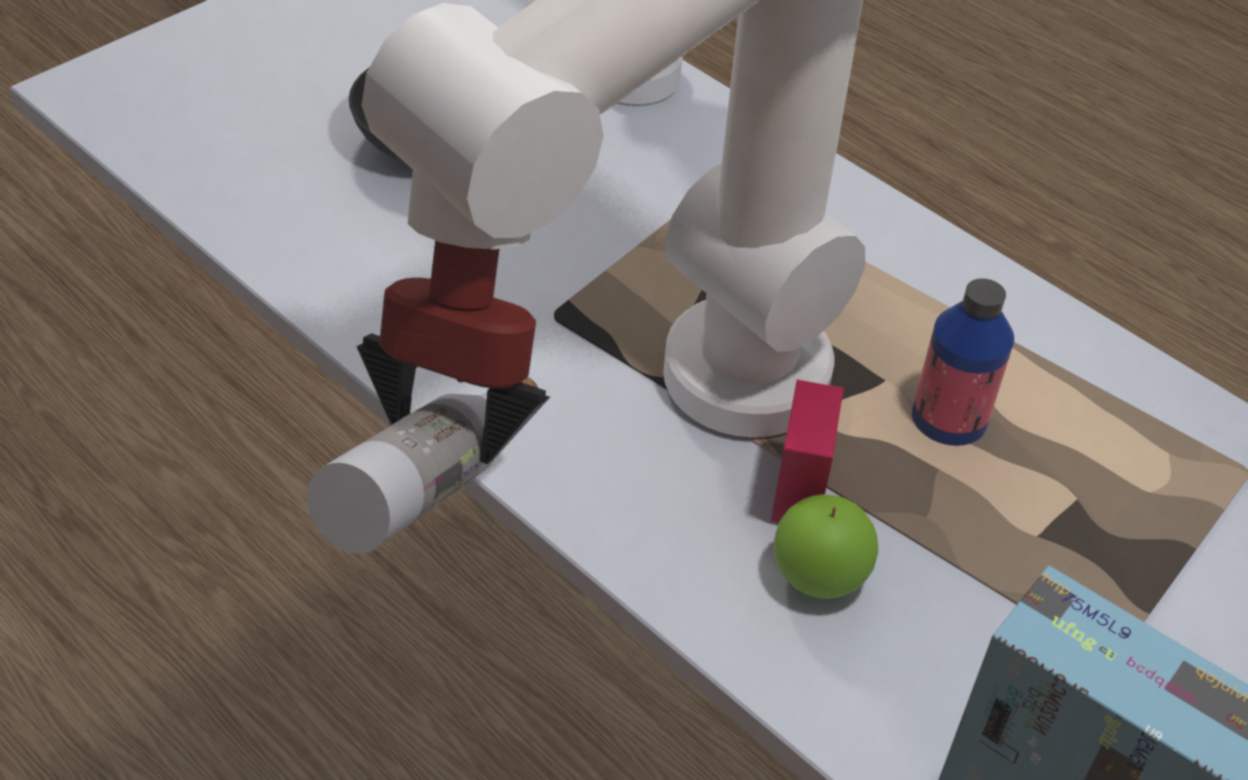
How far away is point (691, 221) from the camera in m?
1.19

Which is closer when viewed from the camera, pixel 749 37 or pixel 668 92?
pixel 749 37

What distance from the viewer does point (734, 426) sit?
49.16 inches

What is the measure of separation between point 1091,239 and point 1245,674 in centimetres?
167.7

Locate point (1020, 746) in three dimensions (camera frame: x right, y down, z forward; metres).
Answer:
(0.228, 0.205, 0.918)

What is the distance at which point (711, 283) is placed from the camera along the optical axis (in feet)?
3.90

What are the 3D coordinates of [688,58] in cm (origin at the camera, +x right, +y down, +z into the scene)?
(12.2, -62.6, 301.4)

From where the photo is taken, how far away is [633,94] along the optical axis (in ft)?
5.06

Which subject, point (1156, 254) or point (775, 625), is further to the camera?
point (1156, 254)

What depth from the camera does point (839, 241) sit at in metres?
1.15

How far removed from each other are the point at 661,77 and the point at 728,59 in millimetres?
1522

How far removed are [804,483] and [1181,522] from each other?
30.2 cm

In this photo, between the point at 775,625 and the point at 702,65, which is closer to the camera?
the point at 775,625

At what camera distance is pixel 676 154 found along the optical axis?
1507 millimetres

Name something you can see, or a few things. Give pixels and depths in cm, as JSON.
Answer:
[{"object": "box", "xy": [807, 445], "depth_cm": 114.5}]

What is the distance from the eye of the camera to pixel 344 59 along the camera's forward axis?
158.5 centimetres

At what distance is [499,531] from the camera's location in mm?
2217

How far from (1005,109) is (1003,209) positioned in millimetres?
290
